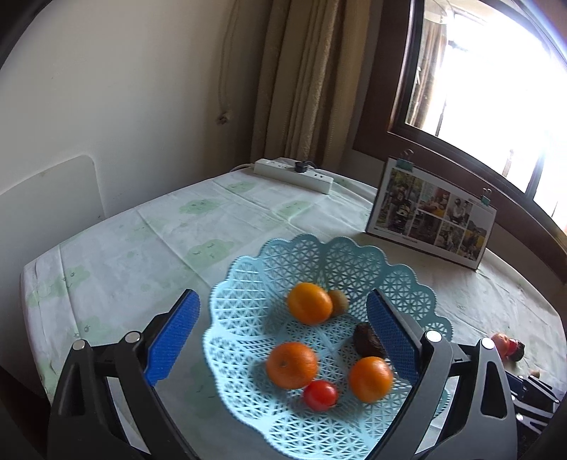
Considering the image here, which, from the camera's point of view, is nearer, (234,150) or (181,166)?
(181,166)

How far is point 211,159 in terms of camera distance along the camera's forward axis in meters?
0.748

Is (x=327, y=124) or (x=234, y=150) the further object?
(x=234, y=150)

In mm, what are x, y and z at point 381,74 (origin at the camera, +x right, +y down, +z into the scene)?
(372, -587, 585)

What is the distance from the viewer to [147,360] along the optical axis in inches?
2.25

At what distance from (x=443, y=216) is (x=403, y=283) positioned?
22.6 cm

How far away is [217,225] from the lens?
1.016 ft

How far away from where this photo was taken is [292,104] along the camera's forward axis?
27.11 inches

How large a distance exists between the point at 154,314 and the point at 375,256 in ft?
0.788

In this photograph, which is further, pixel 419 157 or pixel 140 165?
pixel 419 157

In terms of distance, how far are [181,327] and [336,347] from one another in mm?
149

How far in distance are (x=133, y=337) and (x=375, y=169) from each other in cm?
87.8

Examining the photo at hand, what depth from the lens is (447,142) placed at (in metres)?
0.631

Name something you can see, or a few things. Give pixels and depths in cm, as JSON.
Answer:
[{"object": "white power strip", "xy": [294, 174], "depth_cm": 47.9}, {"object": "small kiwi", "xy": [338, 302], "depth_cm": 20.3}, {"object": "photo board", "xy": [431, 212], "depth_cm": 33.0}, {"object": "light blue lattice basket", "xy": [354, 258], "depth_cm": 23.4}, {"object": "red tomato", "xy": [320, 395], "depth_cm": 12.3}]

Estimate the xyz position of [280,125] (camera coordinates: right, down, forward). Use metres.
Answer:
(-0.004, -0.397, 0.744)

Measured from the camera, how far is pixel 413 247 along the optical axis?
353 millimetres

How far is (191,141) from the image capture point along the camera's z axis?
0.641 meters

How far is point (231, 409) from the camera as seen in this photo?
0.275 feet
